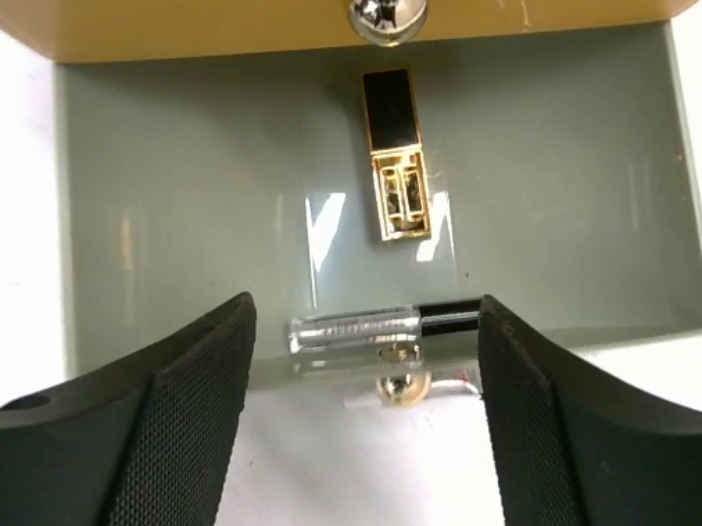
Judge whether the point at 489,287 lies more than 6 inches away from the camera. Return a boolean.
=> true
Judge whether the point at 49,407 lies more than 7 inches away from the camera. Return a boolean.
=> false
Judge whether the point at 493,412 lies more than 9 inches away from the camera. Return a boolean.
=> false
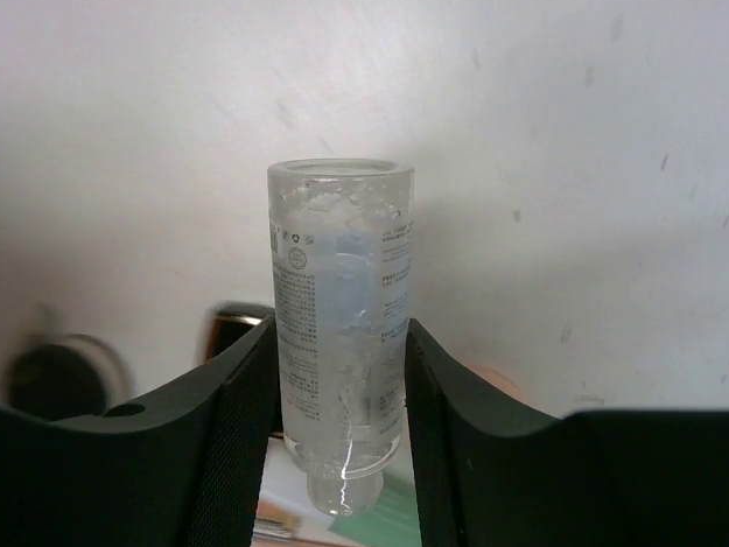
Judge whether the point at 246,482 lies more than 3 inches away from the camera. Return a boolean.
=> true
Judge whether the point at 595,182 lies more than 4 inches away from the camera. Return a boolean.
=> true
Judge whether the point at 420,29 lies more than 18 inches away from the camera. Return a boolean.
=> false
